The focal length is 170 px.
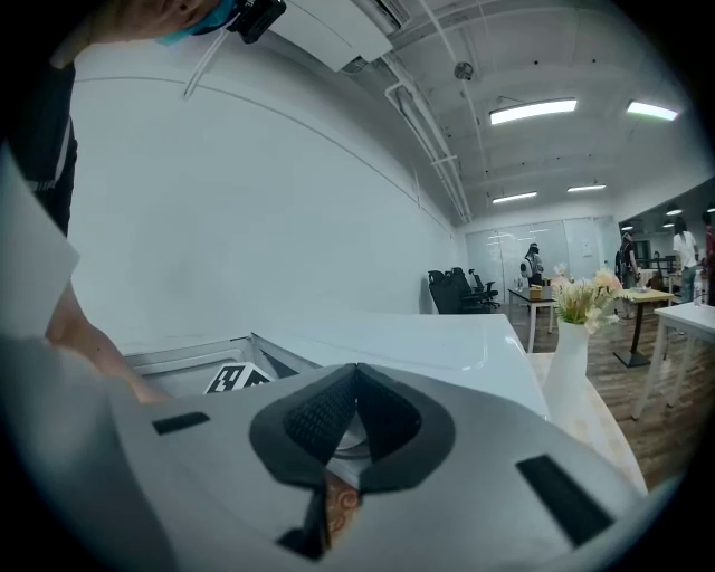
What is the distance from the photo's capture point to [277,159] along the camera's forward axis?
0.69 meters

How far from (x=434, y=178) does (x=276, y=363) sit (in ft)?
13.51

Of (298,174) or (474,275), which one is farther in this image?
(474,275)

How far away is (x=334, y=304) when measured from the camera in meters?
0.93

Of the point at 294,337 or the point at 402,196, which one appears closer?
the point at 294,337

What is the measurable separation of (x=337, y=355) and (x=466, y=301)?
289.8 centimetres

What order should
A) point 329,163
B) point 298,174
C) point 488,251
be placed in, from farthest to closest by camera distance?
point 488,251
point 329,163
point 298,174

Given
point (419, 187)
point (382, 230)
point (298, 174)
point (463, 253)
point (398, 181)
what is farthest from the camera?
point (463, 253)

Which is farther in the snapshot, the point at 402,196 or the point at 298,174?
the point at 402,196

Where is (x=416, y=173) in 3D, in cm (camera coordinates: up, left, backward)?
(169.4, -90.6, -224.9)

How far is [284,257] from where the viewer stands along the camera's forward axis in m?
0.72

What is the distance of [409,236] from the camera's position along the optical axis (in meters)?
1.80

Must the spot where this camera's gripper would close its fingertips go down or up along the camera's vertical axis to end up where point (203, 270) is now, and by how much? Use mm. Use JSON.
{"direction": "up", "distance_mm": 98}

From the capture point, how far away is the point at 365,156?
50.51 inches

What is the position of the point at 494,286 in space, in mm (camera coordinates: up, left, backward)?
(-81, -3952, -4079)

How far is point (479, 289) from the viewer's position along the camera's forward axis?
387.5cm

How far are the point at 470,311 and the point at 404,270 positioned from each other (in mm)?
1251

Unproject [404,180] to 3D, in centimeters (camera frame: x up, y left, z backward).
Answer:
(129.8, -59.9, -188.2)

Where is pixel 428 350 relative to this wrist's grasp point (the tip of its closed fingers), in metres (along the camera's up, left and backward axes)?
(-0.019, -0.085, -0.062)

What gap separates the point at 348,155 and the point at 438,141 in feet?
4.57

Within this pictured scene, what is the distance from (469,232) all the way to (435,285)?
388.1 cm

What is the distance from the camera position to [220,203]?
0.51 metres

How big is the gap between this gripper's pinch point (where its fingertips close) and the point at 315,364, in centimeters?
8.3

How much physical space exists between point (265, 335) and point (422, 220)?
243.0 centimetres

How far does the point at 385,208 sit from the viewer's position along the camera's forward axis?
1449mm

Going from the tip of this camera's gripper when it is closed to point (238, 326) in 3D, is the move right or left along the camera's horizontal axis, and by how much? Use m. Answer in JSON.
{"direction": "left", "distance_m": 0.442}

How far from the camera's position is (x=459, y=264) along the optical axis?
173.28 inches
